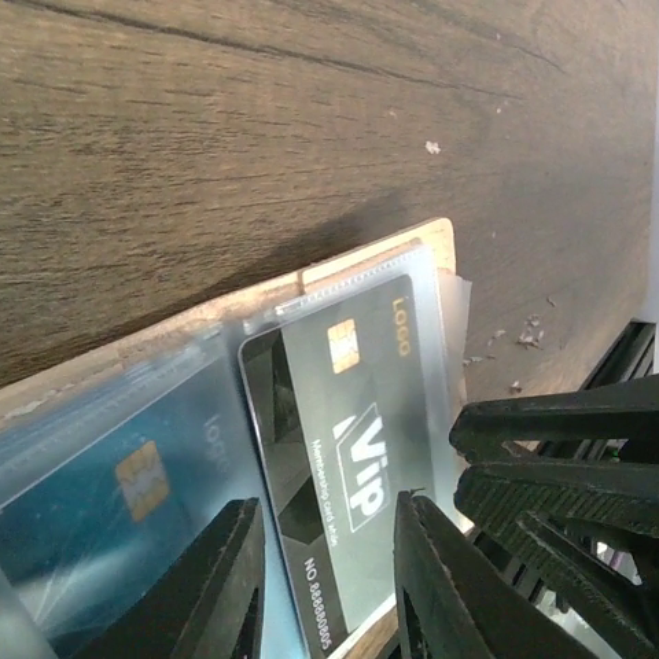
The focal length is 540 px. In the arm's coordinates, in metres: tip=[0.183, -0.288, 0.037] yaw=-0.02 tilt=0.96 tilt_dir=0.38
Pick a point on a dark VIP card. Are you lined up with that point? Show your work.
Dark VIP card: at (335, 380)
Where the gripper would land if lowered vertically: (246, 501)
Gap right in the image: about 0.025 m
Gap up in the image: about 0.020 m
Image right, in the arm's axes = (cos(yaw), sin(yaw)) = (cos(-0.02), sin(-0.02)) = (1.000, -0.020)
Image up, in the arm's axes = (-sin(yaw), cos(yaw)) = (0.020, 1.000)
Move = gap right * image right + gap up * image up = 0.025 * (1.000, -0.020) + 0.020 * (0.020, 1.000) = (0.025, 0.019) m
Goal = tip + move = (0.183, -0.288) + (0.025, 0.019) = (0.208, -0.269) m
Distance to move = sqrt(0.025^2 + 0.019^2) = 0.031 m
Lined up (within 0.02 m)? 0.031 >= 0.02, so no
